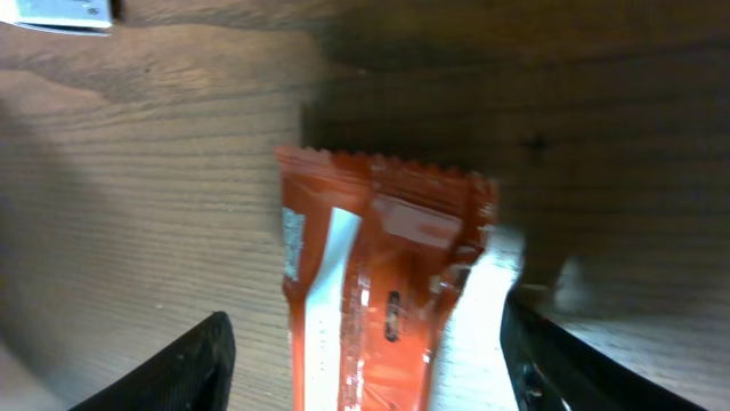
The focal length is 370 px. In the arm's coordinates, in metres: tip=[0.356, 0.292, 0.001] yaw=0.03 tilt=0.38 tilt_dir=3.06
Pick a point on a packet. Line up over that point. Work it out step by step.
Packet: pixel (389, 218)
Where the gripper would land: (361, 339)
Offset right in the image: about 0.007 m
Offset up in the image: about 0.037 m
Image right, in the arm's axes = (cos(yaw), sin(yaw)) = (cos(0.03), sin(0.03)) = (1.000, 0.030)
Image up, in the arm's axes = (-sin(yaw), cos(yaw)) = (-0.030, 1.000)
Move = offset right * image right + offset up * image up = 0.007 * (1.000, 0.030) + 0.037 * (-0.030, 1.000) = (0.006, 0.037) m
Goal = tip + move = (0.356, 0.292) + (0.006, 0.037) = (0.362, 0.329) m
Distance to move = sqrt(0.006^2 + 0.037^2) = 0.037 m
Lined up to begin with (within 0.02 m)? 0.037 >= 0.02, so no
